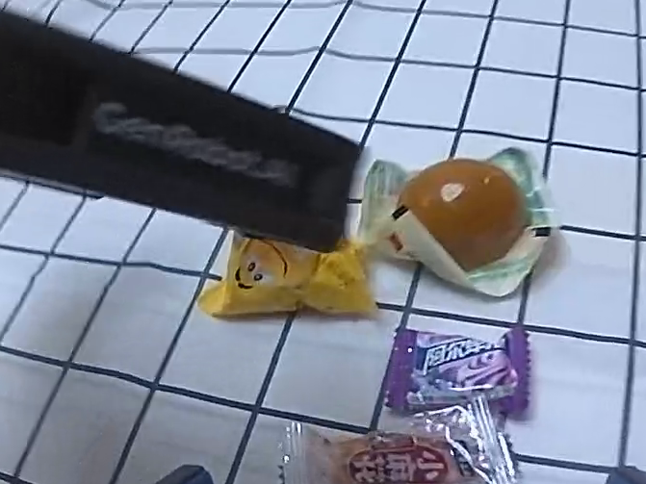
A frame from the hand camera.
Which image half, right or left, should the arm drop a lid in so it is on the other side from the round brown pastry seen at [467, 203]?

left

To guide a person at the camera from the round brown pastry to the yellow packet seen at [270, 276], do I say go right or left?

left

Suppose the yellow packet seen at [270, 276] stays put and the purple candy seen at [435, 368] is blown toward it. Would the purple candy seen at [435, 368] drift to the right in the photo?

no

